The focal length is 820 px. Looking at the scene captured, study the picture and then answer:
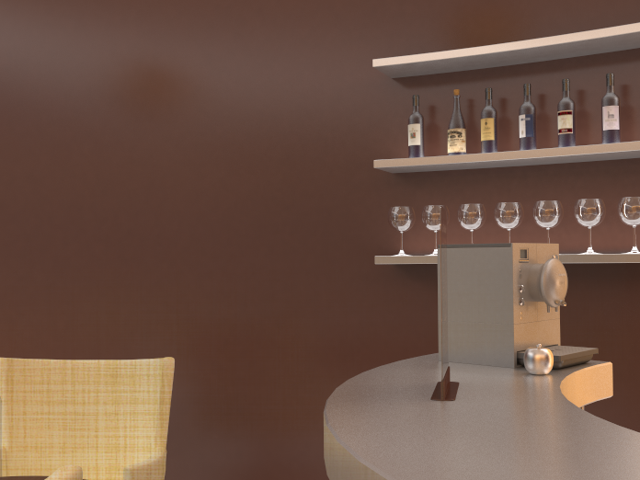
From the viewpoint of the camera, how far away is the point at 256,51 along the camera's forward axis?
13.3 feet

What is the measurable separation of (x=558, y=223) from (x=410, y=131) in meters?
0.76

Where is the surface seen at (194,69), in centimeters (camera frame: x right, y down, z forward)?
(-64, -86, 413)

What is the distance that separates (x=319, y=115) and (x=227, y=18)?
2.30 feet

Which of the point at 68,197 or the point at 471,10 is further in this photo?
the point at 68,197

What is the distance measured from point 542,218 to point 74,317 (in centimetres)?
240

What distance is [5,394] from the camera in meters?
3.24

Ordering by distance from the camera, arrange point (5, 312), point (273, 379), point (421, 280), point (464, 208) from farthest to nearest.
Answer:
point (5, 312)
point (273, 379)
point (421, 280)
point (464, 208)

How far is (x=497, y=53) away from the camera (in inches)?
133

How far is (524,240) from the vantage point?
3.53 meters

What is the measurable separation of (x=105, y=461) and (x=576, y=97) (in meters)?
2.48

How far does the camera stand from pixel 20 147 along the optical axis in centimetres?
428

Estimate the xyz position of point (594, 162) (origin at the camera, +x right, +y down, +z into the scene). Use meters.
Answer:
(1.14, -0.32, 3.38)

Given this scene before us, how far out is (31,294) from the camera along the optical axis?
4.25 m

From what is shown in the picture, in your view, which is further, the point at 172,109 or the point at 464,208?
the point at 172,109

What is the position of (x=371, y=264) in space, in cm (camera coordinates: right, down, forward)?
(24, 11, 384)

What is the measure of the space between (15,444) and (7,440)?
4 centimetres

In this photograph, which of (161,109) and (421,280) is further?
(161,109)

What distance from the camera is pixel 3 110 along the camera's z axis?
4290 mm

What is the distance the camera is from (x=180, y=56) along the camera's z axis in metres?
4.15

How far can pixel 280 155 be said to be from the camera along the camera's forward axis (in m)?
4.00

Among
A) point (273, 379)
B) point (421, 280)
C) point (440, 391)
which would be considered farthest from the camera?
point (273, 379)

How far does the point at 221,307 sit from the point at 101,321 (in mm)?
649
